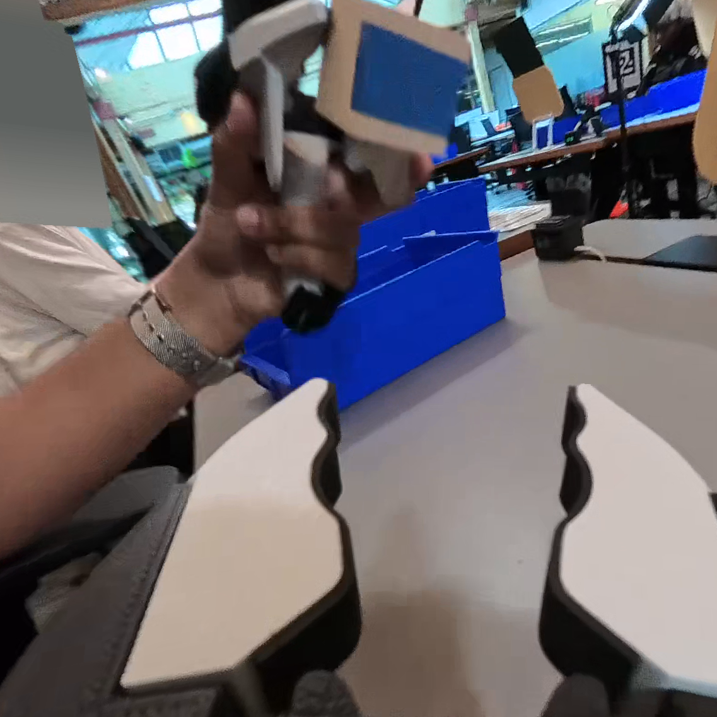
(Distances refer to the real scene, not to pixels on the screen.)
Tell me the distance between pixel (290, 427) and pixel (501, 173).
roughly 349.7 cm
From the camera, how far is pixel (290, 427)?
roughly 11.1 cm
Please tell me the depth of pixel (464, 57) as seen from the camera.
roughly 18.7 cm
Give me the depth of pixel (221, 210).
roughly 29.9 cm
